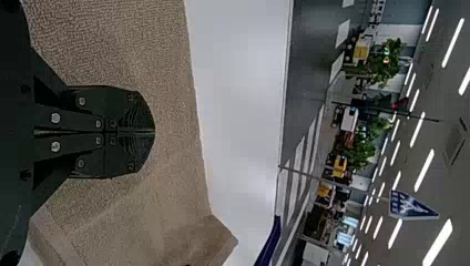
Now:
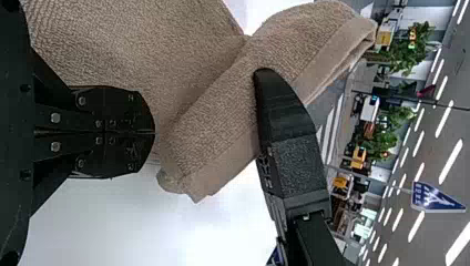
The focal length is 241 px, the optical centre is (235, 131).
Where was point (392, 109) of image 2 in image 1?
[370, 119]
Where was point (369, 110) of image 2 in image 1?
[349, 120]
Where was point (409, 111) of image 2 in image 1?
[386, 121]
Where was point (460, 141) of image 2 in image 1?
[432, 151]
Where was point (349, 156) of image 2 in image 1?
[331, 166]
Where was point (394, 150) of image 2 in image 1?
[372, 159]
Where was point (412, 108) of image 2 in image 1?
[389, 118]
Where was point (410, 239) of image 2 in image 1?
[390, 247]
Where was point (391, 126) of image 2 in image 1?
[370, 136]
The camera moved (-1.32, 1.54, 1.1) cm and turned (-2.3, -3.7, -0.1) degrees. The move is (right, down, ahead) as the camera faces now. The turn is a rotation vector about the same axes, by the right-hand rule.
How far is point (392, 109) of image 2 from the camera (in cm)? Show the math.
In image 1: (370, 119)
Lens distortion: small
With the camera's turn undone = (370, 119) rotated by (2.3, 3.7, 0.1) degrees = (392, 109)
Parallax in x = 392 − 392 = 0 px, too small to triangulate
Depth ≈ 966.5 cm
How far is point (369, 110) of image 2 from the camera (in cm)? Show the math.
In image 1: (349, 120)
Lens distortion: small
With the camera's turn undone = (349, 120) rotated by (2.3, 3.7, 0.1) degrees = (369, 110)
Parallax in x = 369 − 369 = 0 px, too small to triangulate
Depth ≈ 714.7 cm
